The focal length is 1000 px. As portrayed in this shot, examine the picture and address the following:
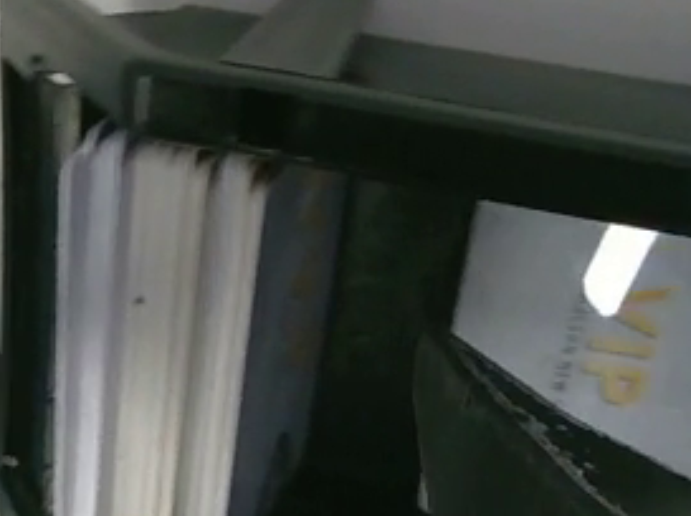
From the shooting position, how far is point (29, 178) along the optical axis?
0.17 metres

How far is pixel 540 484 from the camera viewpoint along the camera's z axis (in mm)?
97

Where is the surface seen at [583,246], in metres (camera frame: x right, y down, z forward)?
(0.041, -0.002, 0.176)

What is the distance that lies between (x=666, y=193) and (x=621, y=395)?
0.07 m

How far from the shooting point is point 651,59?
0.18 m

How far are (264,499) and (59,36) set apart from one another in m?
0.10

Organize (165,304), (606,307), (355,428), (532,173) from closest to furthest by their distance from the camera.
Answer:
(532,173), (165,304), (606,307), (355,428)

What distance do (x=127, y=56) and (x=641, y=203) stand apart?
63 millimetres

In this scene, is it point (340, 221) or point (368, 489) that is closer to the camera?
point (340, 221)

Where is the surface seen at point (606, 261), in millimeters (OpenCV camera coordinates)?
(44, 1, 177)

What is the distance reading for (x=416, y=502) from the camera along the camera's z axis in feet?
0.70

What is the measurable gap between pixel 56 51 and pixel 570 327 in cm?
10.1

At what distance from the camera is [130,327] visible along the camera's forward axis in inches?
5.99

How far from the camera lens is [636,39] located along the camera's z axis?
180mm

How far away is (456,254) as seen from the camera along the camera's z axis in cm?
18.9

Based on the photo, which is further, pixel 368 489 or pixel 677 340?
pixel 368 489

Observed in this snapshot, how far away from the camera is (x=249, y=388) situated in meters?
0.16

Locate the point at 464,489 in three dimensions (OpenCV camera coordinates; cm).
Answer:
(1.4, 2.8, 12.4)

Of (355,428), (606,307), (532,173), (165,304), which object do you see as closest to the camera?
(532,173)

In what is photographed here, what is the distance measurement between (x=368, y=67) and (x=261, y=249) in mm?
37

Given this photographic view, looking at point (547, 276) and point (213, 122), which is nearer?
point (213, 122)

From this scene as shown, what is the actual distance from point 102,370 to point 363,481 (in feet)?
0.25

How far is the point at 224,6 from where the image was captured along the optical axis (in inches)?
7.25
